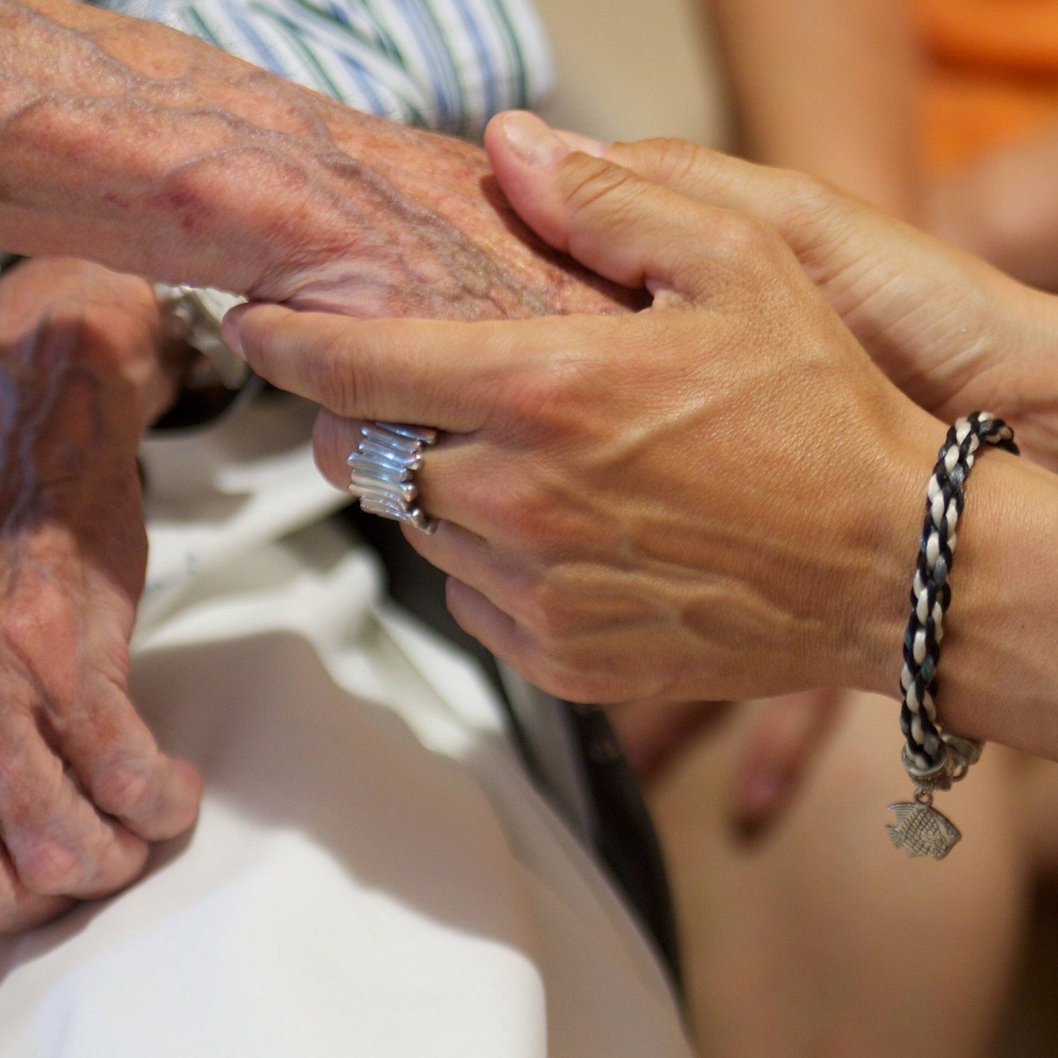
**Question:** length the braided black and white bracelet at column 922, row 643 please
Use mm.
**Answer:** 90 mm

